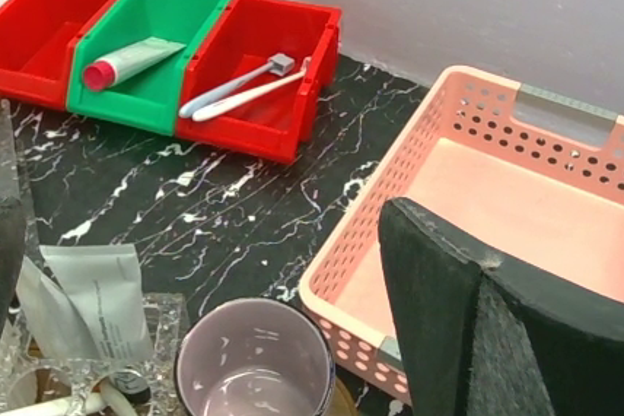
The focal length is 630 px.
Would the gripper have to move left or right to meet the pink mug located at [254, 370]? right
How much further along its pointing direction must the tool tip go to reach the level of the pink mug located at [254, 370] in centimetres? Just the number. 6.6
